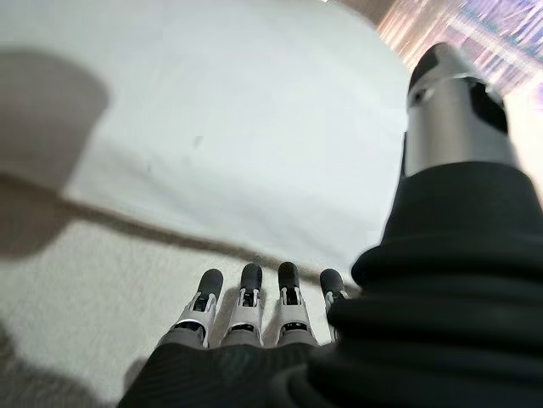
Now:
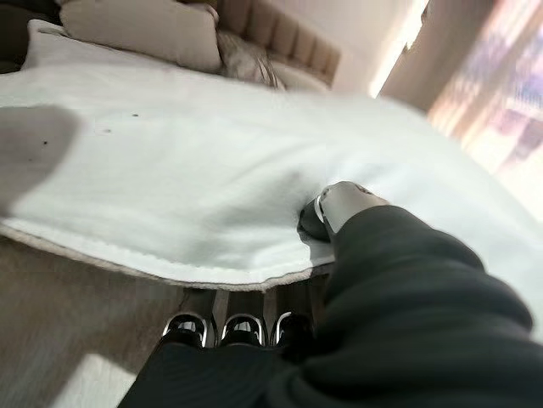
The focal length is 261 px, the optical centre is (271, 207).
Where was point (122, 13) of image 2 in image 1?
out of view
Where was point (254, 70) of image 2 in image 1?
out of view
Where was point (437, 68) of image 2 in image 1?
out of view
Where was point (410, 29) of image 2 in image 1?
out of view
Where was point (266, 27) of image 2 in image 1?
out of view
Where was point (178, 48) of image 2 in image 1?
out of view
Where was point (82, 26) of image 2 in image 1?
out of view
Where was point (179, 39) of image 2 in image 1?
out of view
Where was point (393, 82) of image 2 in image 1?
out of view
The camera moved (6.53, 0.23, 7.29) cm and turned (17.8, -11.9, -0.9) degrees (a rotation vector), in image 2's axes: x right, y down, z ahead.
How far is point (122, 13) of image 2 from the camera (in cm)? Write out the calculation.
In image 1: out of view, so can't triangulate
Depth by eye ≈ 94.0 cm
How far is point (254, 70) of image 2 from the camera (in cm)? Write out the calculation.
In image 1: out of view, so can't triangulate
Depth by eye ≈ 124.5 cm
